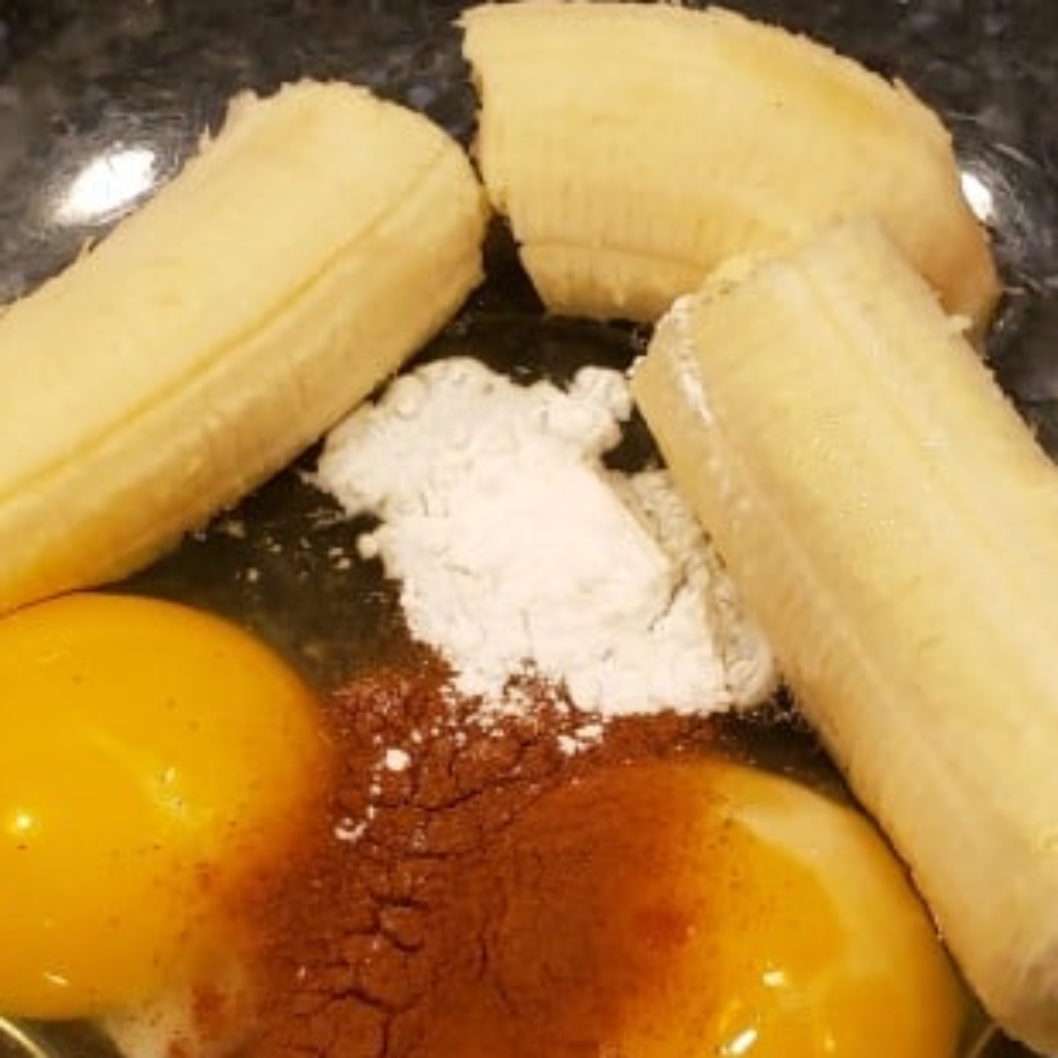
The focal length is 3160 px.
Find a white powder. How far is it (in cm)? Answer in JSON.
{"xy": [542, 542], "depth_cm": 27.6}
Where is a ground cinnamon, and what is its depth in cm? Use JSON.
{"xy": [446, 926], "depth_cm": 25.9}
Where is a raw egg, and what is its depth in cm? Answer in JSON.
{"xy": [734, 1035], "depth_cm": 24.6}
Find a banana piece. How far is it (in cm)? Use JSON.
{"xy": [991, 665], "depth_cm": 24.8}
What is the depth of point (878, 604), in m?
0.26
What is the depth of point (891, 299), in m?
0.27
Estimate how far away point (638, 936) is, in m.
0.25
